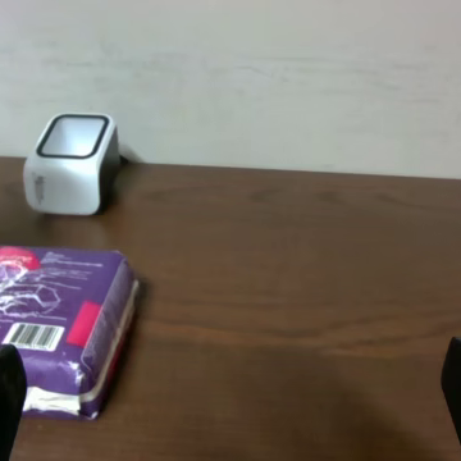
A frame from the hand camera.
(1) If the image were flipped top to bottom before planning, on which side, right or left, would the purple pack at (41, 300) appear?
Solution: left
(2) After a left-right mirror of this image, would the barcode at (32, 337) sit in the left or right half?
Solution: right
